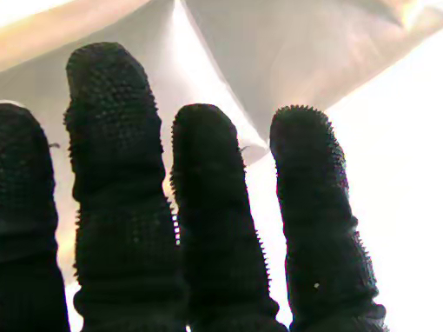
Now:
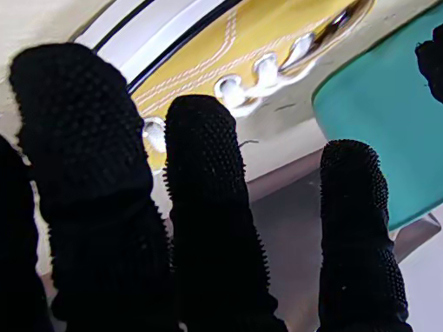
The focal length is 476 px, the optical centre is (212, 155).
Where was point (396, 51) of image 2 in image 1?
out of view
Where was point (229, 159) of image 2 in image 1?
on the gripper
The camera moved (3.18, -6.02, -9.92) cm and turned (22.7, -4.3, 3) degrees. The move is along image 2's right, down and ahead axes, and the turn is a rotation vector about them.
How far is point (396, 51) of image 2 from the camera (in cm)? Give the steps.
In image 1: out of view, so can't triangulate
Estimated depth ≈ 41.7 cm
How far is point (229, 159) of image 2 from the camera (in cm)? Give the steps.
In image 1: it moves with the camera, so can't triangulate
Estimated depth ≈ 9.8 cm
